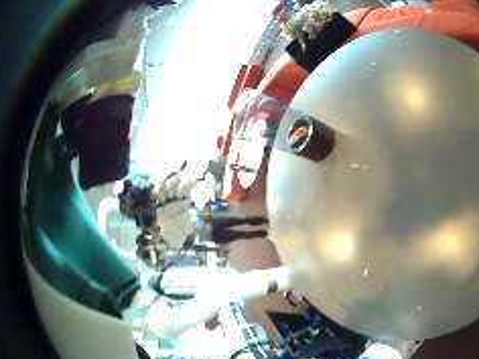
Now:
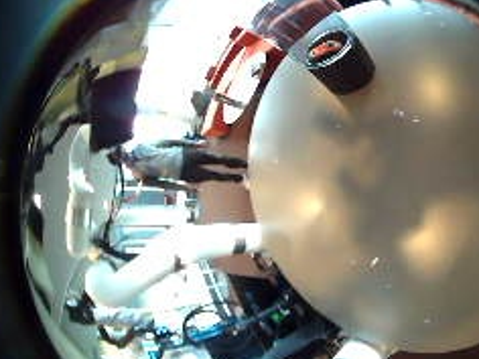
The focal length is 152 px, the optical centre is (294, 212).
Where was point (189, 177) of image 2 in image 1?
[220, 238]
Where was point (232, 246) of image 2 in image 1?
[266, 287]
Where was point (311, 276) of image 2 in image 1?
[330, 297]
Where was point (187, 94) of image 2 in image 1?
[203, 167]
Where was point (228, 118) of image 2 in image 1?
[244, 183]
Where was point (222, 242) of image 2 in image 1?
[257, 286]
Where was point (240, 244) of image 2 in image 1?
[272, 284]
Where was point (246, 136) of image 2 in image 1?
[263, 196]
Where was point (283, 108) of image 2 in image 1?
[285, 176]
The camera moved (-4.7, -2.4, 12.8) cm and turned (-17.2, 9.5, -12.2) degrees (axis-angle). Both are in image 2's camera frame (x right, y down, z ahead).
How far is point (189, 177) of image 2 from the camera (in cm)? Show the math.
Same point in image 1: (220, 238)
Lens distortion: too large to triangulate
Depth ≈ 138.4 cm
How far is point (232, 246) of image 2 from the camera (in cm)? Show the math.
Same point in image 1: (266, 287)
Lens distortion: too large to triangulate
Depth ≈ 41.9 cm
